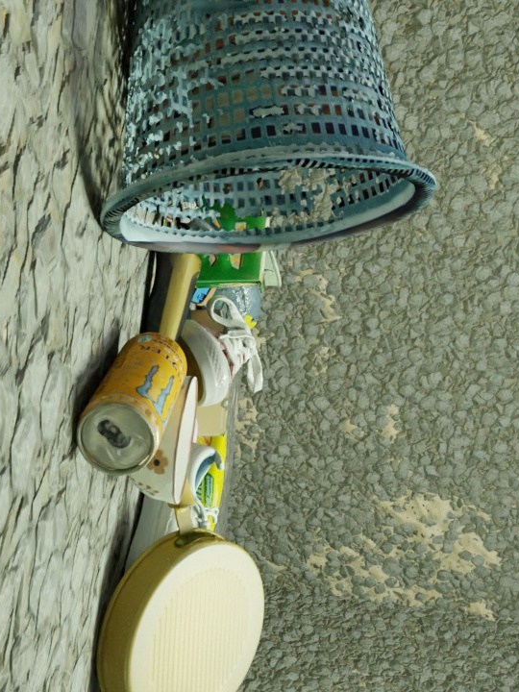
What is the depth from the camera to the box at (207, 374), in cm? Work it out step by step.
Edge pixels: (195, 318), (216, 435)
Actual size parallel to the image plane: about 15.4 cm
Size in the image = sqrt((216 - 195)^2 + (435 - 318)^2) = 119 px
Focal length: about 880 px
Distance from the camera = focal length * actual size / size in the image = 880 * 15.4 / 119 = 113.9 cm
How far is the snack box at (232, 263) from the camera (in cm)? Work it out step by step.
Edge pixels: (229, 203), (229, 285)
Actual size parallel to the image plane: about 8.6 cm
Size in the image = 285 - 203 = 82 px
Distance from the camera = focal length * actual size / size in the image = 880 * 8.6 / 82 = 92.3 cm
